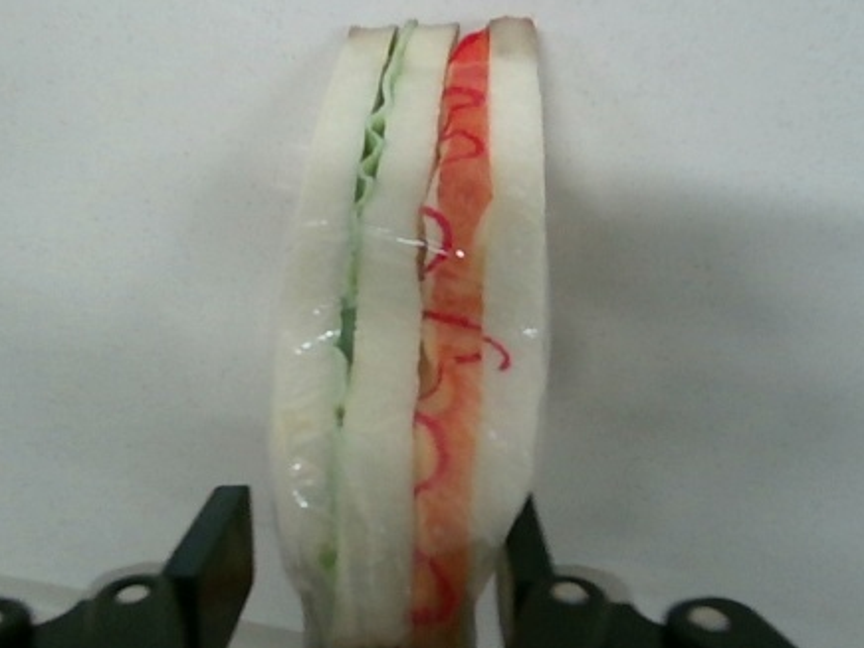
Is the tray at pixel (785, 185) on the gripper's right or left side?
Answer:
right
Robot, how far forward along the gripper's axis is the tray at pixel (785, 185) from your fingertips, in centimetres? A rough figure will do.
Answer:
4 centimetres
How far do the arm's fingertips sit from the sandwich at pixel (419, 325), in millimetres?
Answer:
48 millimetres
